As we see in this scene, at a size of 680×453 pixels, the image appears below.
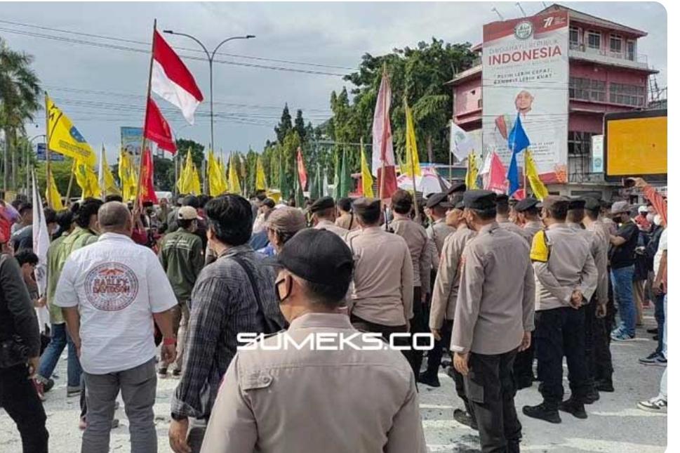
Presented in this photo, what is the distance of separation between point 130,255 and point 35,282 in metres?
2.55

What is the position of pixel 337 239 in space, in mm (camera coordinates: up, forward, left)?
(-39, 1772, 7)

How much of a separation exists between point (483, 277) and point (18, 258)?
4014mm

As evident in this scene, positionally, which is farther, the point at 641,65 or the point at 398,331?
the point at 641,65

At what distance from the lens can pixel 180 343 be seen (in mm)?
5898

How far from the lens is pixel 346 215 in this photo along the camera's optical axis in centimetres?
710

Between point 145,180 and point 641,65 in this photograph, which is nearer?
point 145,180

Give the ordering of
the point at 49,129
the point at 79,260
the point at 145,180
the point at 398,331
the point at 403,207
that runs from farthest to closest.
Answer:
the point at 145,180 > the point at 49,129 > the point at 403,207 > the point at 398,331 > the point at 79,260

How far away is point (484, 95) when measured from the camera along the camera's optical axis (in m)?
38.6

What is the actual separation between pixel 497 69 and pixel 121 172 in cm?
2827

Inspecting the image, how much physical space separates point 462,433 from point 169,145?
14.8ft

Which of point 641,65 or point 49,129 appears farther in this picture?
point 641,65

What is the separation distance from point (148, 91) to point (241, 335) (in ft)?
13.6

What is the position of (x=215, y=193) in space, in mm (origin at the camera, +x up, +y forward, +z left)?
(1084, 18828, 4081)

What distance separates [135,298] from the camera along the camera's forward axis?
3600 mm

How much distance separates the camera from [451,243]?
480cm

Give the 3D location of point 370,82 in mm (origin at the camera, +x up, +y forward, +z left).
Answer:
(10495, 41812, -2253)

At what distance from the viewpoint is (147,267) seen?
3.63 metres

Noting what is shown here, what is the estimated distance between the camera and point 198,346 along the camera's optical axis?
268 centimetres

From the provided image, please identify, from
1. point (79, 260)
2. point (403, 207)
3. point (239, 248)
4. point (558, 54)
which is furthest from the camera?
point (558, 54)

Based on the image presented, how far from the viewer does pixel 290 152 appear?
49.3 m

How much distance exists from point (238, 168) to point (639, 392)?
161 ft

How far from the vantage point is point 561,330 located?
5.23 metres
